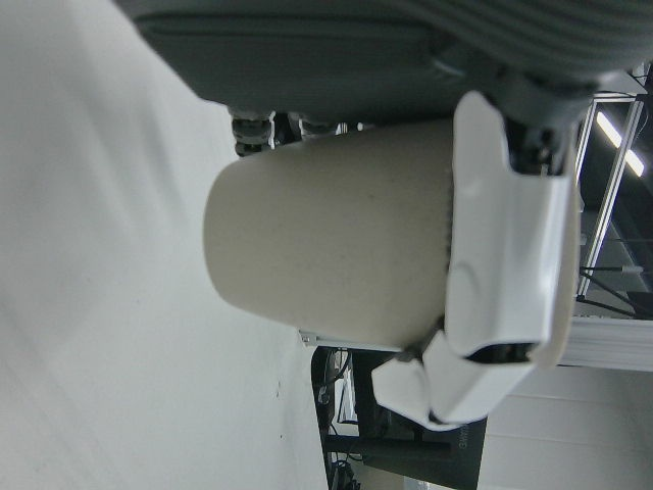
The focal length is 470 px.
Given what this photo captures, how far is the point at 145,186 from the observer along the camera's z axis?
312 millimetres

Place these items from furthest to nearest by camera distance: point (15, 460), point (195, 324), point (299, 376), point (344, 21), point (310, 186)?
point (299, 376), point (195, 324), point (15, 460), point (310, 186), point (344, 21)

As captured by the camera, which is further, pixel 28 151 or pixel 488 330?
pixel 28 151

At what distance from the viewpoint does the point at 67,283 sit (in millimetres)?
244

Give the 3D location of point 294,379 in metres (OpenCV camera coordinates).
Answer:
(-0.050, 0.200, 0.694)

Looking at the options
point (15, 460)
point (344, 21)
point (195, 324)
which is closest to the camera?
point (344, 21)

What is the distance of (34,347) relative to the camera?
0.223 metres

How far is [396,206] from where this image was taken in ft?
0.352

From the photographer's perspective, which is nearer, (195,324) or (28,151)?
(28,151)

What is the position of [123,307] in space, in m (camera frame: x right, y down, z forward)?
(-0.126, 0.040, 0.291)

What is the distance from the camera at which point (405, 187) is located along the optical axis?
0.107 metres

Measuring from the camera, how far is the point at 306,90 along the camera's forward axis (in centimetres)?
9.1

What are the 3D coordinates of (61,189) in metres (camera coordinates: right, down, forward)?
(-0.135, -0.027, 0.239)

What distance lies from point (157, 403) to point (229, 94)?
292 millimetres

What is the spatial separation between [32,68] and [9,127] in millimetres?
32

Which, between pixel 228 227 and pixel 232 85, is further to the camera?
pixel 228 227

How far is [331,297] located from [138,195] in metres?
0.228

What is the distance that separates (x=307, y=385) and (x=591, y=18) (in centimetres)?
76.7

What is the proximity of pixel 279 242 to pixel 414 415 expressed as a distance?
5.5 centimetres

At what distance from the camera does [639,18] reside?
2.26 inches

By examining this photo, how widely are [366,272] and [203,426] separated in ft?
1.131

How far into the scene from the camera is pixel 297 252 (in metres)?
0.120

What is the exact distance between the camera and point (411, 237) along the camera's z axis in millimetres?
106
